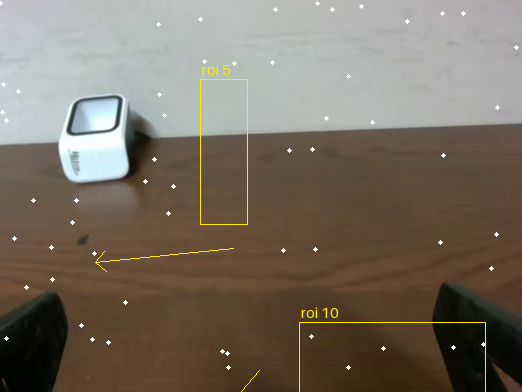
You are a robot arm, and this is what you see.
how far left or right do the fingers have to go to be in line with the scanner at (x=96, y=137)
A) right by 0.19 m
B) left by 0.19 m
B
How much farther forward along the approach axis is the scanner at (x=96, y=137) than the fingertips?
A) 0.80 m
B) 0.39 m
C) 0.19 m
B
